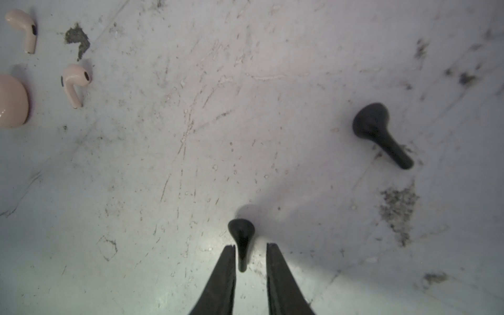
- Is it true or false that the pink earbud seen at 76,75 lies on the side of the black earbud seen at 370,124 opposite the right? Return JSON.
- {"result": "true"}
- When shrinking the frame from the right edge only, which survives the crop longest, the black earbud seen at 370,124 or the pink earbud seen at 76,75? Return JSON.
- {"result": "the pink earbud"}
